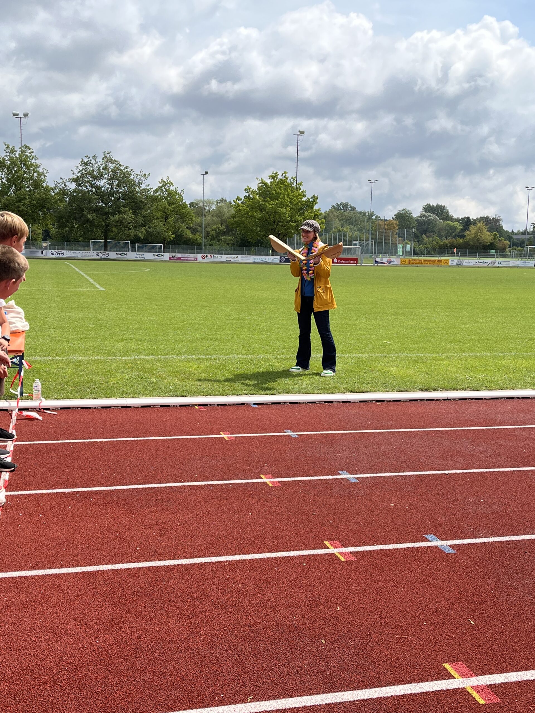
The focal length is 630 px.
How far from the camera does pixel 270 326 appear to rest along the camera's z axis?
15070 millimetres

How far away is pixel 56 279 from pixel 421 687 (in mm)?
30715

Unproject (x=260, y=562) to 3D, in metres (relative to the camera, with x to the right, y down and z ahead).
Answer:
(-0.04, 1.29, 3.95)

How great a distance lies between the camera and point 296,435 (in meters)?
6.64

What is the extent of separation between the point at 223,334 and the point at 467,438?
764 centimetres

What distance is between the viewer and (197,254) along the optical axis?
79.3m

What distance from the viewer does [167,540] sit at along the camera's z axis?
4.20 m

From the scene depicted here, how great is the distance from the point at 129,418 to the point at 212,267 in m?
49.8

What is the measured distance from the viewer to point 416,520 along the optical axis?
4641 mm

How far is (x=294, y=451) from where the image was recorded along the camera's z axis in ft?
20.0

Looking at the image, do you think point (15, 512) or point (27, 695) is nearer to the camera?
point (27, 695)

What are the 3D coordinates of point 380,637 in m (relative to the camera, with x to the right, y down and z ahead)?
(0.57, 1.42, 3.21)

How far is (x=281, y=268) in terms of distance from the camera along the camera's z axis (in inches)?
2386

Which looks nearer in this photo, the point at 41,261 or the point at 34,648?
the point at 34,648

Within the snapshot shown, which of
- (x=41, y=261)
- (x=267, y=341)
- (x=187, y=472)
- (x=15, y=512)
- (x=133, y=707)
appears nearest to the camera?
(x=133, y=707)

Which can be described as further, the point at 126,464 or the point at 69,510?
the point at 126,464

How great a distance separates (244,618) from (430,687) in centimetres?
100

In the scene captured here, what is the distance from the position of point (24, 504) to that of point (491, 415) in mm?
5434

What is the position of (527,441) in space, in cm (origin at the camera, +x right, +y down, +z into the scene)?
(272, 89, 663)

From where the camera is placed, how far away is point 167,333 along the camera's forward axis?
1355cm

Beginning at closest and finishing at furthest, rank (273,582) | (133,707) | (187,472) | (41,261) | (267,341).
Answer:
(133,707), (273,582), (187,472), (267,341), (41,261)

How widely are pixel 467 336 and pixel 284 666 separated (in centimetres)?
1214

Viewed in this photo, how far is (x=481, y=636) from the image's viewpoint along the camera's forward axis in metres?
3.25
